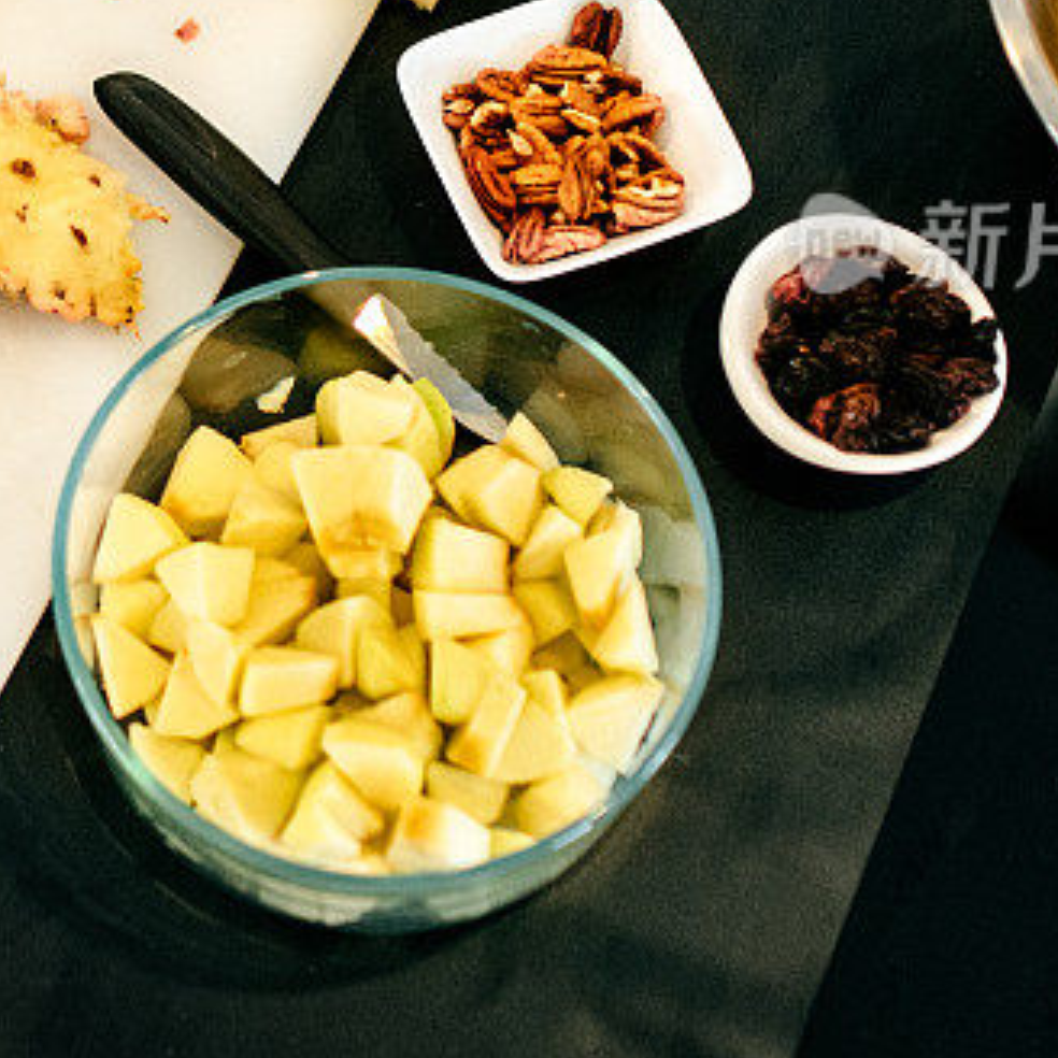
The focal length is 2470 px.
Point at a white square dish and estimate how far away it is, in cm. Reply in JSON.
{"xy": [637, 56], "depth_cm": 79.4}
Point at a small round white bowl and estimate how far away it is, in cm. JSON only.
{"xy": [756, 317], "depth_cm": 75.9}
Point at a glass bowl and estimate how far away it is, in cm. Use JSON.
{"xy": [511, 385], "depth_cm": 75.3}
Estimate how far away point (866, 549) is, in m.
0.76
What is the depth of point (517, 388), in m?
0.75
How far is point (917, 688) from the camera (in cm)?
74.3
